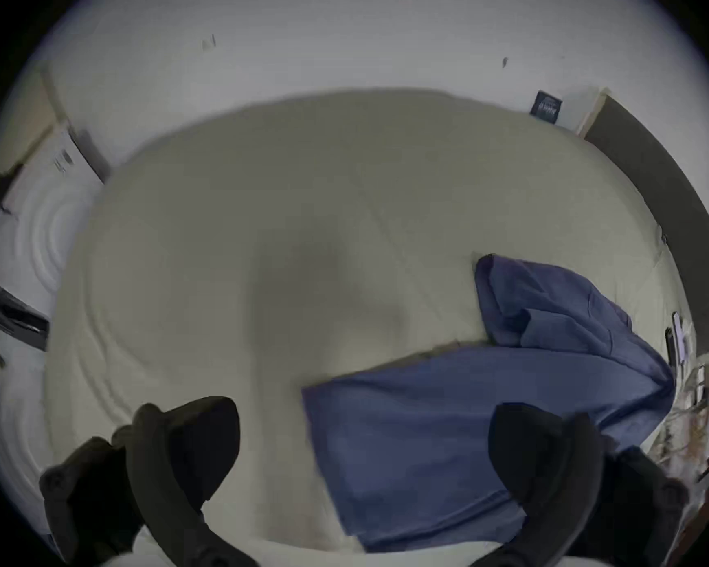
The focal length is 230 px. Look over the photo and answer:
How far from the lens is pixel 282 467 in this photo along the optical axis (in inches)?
6.24

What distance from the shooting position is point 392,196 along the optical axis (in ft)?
0.972

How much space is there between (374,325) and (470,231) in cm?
17.9

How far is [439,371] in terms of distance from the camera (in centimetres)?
19.6

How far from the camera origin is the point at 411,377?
0.193 metres

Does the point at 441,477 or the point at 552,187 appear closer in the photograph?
the point at 441,477

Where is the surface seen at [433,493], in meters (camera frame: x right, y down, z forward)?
(0.070, 0.195, 0.145)

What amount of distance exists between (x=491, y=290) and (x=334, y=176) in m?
0.262

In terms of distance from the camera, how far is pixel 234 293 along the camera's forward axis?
23.3 centimetres

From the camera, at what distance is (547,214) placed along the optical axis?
298 mm

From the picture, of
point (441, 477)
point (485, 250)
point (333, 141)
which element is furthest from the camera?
point (333, 141)

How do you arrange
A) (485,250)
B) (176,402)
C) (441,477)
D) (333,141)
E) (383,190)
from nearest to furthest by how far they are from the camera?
(441,477) < (176,402) < (485,250) < (383,190) < (333,141)

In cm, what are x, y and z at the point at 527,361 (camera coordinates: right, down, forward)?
(18.3, 8.1, 19.1)

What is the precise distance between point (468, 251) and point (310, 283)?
0.188m

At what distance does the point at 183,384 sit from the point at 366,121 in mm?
549

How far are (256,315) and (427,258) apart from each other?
0.635ft

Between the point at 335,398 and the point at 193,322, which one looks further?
the point at 193,322

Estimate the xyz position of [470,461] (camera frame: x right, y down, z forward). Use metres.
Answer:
(0.108, 0.169, 0.157)

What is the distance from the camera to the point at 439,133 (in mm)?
400

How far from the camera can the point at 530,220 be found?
287 millimetres

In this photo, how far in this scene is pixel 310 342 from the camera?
209mm

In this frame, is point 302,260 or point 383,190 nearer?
point 302,260

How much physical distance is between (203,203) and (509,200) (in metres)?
0.489
